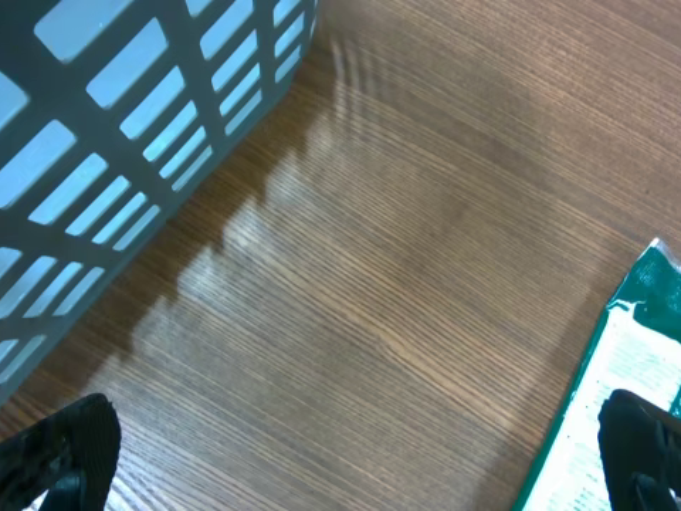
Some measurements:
1. Could you tell me how far apart the spot at 607,473 and the spot at 590,107 really are? Reply in plain English.
My estimate is 269 mm.
2. Give me the depth of the spot at 223,230. Reply in plain English.
Depth: 264 mm.
3. How far into the scene is the spot at 607,473, counting from the camera? Reply in plain English.
84 mm.
4. Tell me the distance from the viewpoint to the spot at 590,107. Reply in plain English.
The depth is 288 mm.
5. Tell me the distance from the viewpoint to the spot at 372,334. Reply in plain English.
Depth: 256 mm.
6. If you measured from the camera, would the spot at 94,171 or the spot at 487,311 be closer? Reply in plain English.
The closer one is the spot at 94,171.
